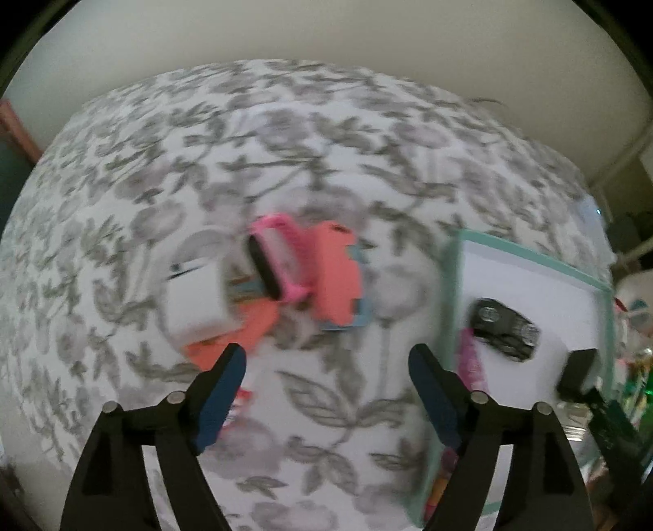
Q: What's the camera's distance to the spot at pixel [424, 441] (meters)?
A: 0.150
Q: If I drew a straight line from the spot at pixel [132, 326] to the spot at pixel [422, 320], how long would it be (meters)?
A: 0.237
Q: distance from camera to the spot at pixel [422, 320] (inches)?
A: 7.0
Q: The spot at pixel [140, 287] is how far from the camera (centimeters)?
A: 17.4
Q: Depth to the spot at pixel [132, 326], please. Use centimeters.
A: 16.4
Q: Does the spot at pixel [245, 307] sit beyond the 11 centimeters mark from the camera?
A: Yes
